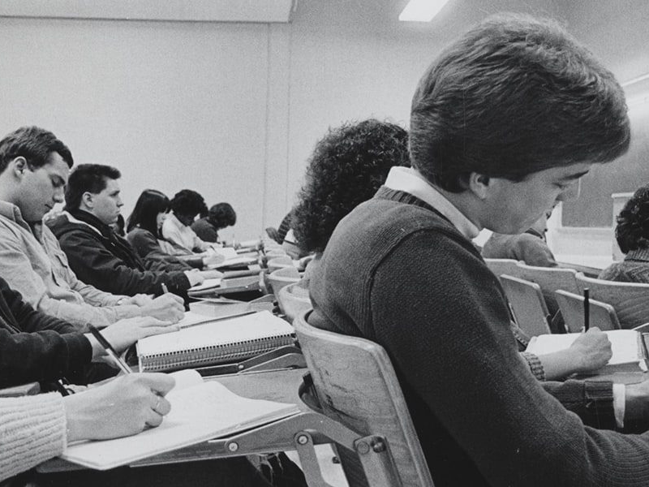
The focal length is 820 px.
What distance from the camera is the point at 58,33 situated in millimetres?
9350

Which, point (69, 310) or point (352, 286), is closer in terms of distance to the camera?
point (352, 286)

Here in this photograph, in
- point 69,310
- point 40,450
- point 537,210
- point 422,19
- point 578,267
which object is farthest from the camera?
point 422,19

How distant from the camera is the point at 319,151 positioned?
1.93 meters

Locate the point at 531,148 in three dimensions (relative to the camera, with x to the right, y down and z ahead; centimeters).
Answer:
(27, -12, 108)

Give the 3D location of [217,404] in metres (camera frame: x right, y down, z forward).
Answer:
(-0.15, 0.22, 1.12)

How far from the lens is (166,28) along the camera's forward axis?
9.52 metres

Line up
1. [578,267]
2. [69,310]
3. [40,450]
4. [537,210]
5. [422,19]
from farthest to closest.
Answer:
[422,19] > [578,267] > [69,310] > [537,210] > [40,450]

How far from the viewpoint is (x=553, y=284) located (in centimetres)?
328

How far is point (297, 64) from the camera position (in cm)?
982

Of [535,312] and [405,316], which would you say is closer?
[405,316]

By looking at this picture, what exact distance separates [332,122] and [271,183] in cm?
104

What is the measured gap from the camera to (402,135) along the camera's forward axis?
191 centimetres

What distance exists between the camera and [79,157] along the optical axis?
946cm

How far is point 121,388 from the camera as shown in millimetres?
1040

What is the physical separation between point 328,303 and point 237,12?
855cm

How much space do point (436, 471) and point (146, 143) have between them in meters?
8.95

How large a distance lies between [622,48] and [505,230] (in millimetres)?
8100

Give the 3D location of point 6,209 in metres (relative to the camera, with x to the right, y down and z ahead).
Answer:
(-1.17, -0.12, 2.97)

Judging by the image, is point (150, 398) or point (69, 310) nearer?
point (150, 398)

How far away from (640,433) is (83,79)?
9.13 meters

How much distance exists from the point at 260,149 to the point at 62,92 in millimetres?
2393

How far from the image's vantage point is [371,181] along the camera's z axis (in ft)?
6.15
